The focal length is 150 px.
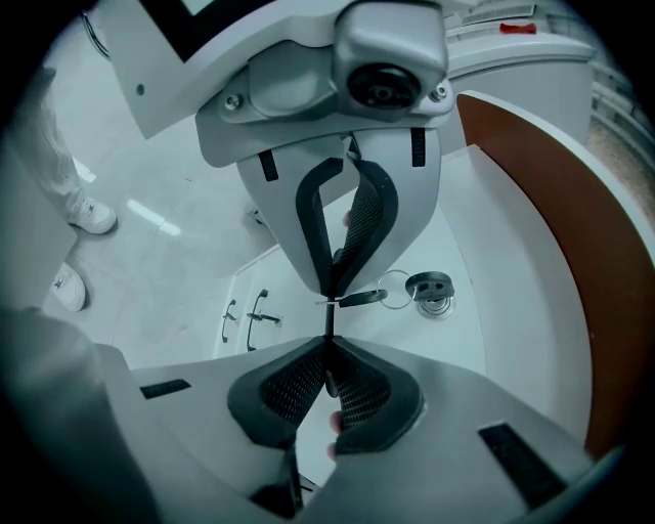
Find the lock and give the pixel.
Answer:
[431,287]

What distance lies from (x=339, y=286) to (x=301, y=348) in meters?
0.06

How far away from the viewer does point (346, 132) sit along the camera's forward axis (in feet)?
0.23

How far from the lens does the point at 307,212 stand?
0.10m

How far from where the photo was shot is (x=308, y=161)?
79mm

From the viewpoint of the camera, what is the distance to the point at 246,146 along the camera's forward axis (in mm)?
70

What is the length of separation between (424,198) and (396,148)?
3.8 cm

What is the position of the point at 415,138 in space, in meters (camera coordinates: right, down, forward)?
(0.052, -0.074, 0.071)

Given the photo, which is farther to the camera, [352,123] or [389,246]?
[389,246]

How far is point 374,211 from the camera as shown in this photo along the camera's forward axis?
0.11 meters

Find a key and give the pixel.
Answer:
(361, 298)

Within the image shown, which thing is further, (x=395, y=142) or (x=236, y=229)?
(x=236, y=229)

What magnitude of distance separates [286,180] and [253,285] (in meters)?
0.39

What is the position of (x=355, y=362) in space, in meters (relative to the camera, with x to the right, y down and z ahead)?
(0.012, 0.044, 0.061)

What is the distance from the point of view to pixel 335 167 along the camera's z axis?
0.272 feet

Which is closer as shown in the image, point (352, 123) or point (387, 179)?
point (352, 123)

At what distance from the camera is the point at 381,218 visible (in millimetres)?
101

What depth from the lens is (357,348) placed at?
72 mm
